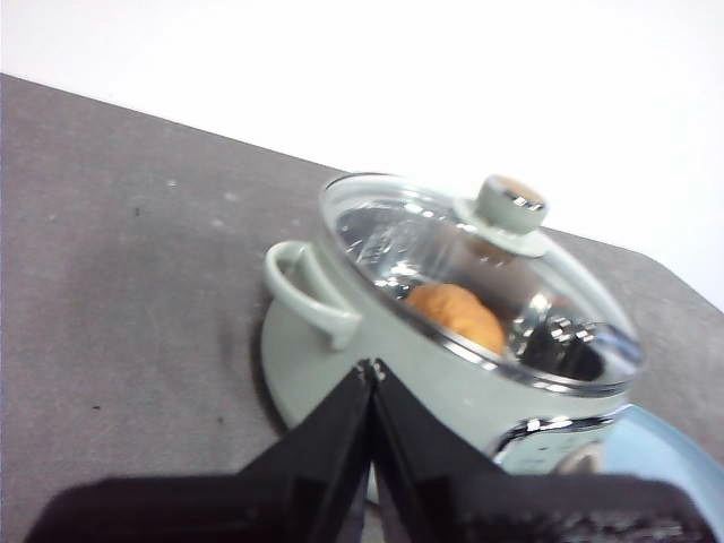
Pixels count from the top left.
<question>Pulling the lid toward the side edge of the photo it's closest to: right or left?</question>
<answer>Right.</answer>
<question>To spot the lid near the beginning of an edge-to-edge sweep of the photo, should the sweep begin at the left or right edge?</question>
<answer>Right.</answer>
